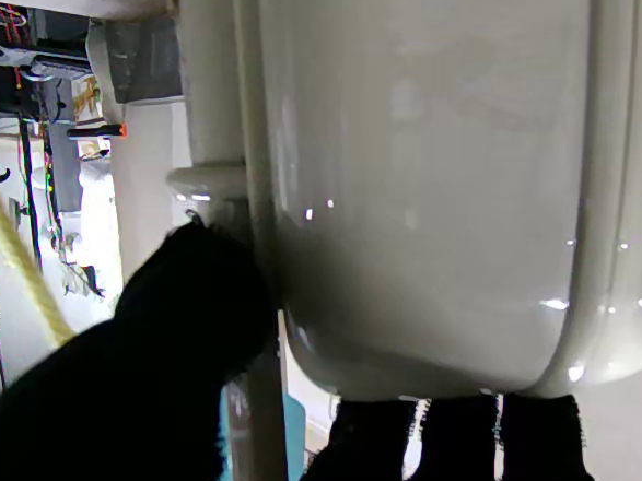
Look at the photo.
From the camera's point of view, which is nearer: the spot at (510, 316) or the spot at (149, 231)? Format: JSON

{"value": "spot at (510, 316)"}

From this vantage point, how far off is the spot at (463, 305) (metres)? Format: JSON

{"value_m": 0.089}

The spot at (572, 118) — depth (metres)? Format: JSON

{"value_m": 0.082}

Is the spot at (522, 200) less than 0.06 m away from where the picture was taken? Format: JSON

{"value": false}

Looking at this photo, what's the depth of the spot at (378, 53) (metres)? Format: JSON

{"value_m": 0.083}

How long would a straight line from the spot at (572, 118) to the spot at (463, 305) be (metres)? Format: JSON

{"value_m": 0.032}

